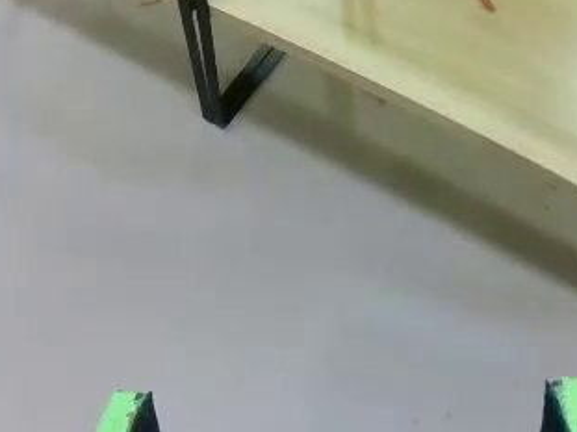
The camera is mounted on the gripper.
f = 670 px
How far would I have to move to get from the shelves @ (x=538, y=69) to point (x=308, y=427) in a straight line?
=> 12.3 inches
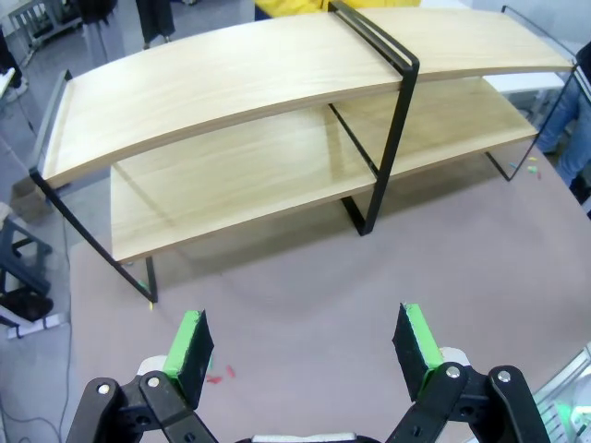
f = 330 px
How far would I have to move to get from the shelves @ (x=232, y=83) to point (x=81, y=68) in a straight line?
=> 134.4 inches
